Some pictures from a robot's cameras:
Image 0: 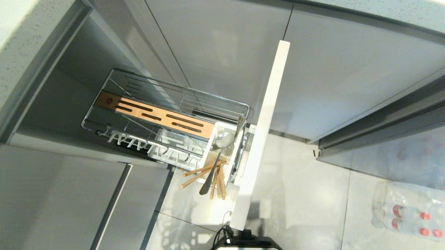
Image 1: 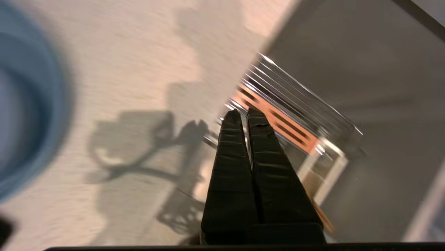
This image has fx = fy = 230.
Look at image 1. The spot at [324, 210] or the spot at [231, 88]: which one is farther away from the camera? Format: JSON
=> {"answer": "spot at [324, 210]"}
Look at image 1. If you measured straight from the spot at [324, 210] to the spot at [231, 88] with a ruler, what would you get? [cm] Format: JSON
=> {"answer_cm": 41.6}
